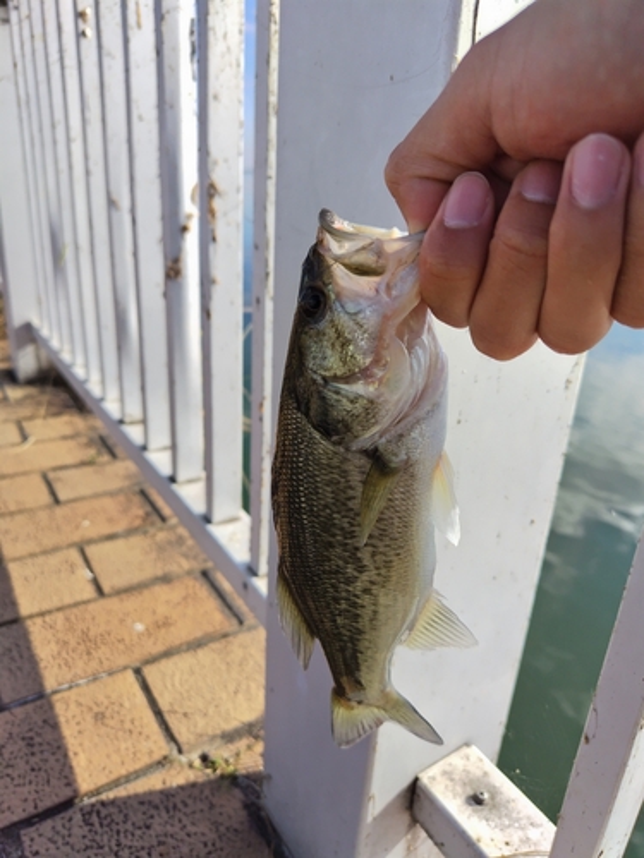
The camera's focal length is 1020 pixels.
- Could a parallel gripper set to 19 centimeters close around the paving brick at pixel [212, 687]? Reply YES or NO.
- YES
